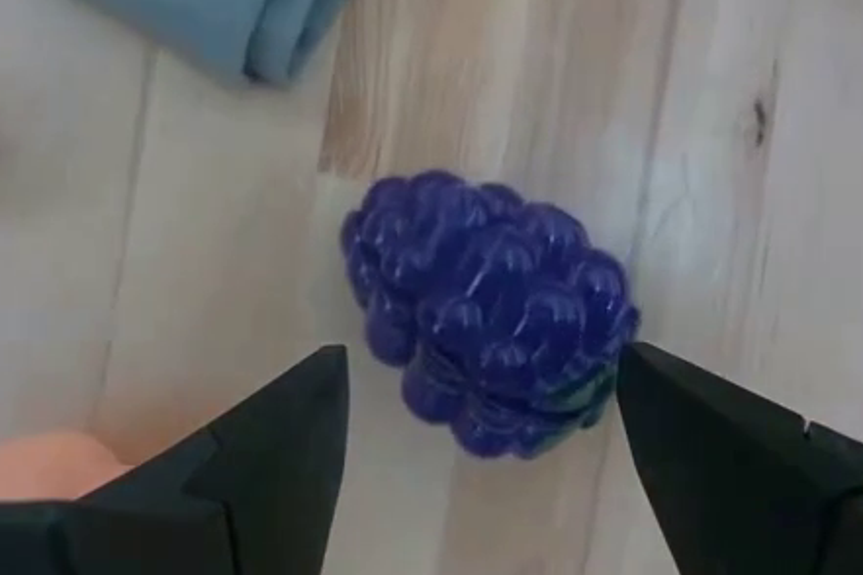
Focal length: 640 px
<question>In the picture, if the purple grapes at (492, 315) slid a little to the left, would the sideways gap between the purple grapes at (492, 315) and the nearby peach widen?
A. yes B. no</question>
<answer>B</answer>
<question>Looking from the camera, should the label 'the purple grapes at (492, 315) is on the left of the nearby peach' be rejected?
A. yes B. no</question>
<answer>A</answer>
